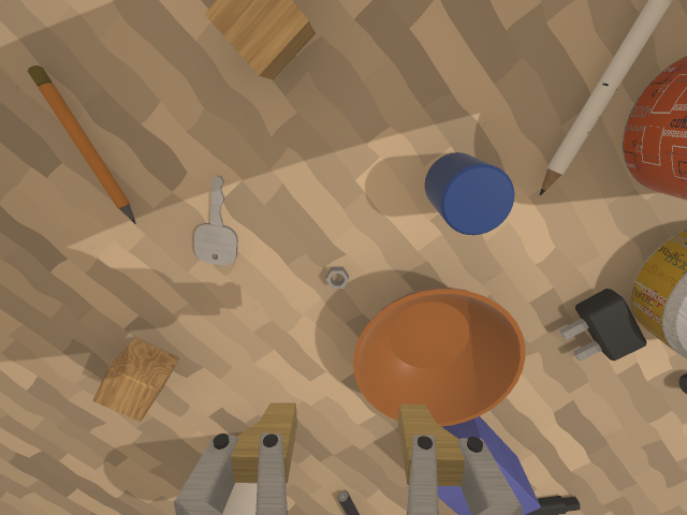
- gripper tip distance to the plug seen at (x=605, y=326) (cm): 19
- the pen seen at (x=81, y=138) vertical displacement from gripper boresight, wrist camera (cm; use signs: + is down): -9
- TCP correction for the key seen at (x=216, y=232) (cm; positive means right and down): -8, -3
- axial distance tip to the nut seen at (x=334, y=282) (cm): 12
- required end effector move to reach the cylinder seen at (x=469, y=193) (cm; count right and down and forward as positive): 6, -7, 7
- lateral move to align with the point at (x=19, y=179) (cm; positive means right): -20
- approach-axis distance from fingertips to the key seen at (x=216, y=232) (cm): 11
